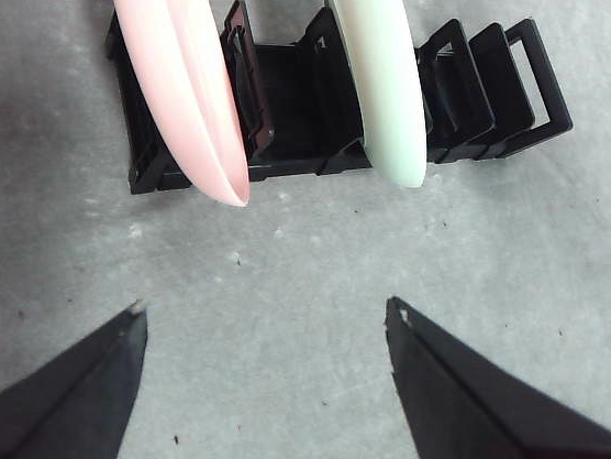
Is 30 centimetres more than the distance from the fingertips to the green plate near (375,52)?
yes
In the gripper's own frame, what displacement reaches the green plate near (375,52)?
right 6.1 centimetres, up 4.7 centimetres, forward 19.4 centimetres
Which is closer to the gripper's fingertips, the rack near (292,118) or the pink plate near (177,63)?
the pink plate
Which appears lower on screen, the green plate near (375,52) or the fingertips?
the fingertips
